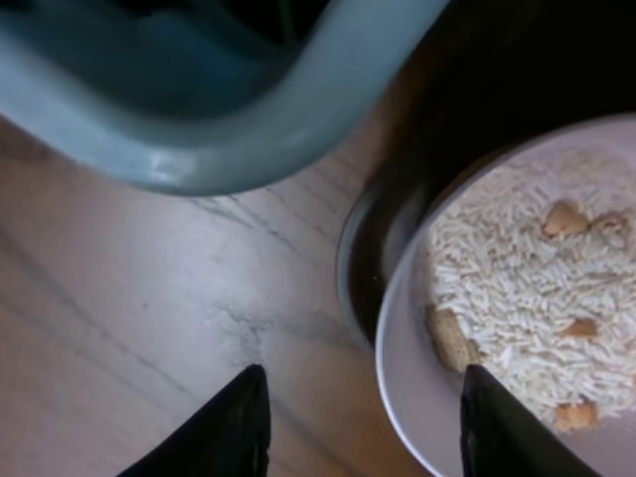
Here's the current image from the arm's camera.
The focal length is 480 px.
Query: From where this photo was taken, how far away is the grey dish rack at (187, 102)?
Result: 6.3 centimeters
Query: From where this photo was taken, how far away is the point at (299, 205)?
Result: 16.3 centimeters
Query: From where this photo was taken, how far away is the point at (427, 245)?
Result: 15.7 centimeters
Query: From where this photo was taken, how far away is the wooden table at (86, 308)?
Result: 18.5 centimeters
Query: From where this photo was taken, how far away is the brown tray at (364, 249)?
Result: 15.6 centimeters
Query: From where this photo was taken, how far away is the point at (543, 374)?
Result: 16.6 centimeters
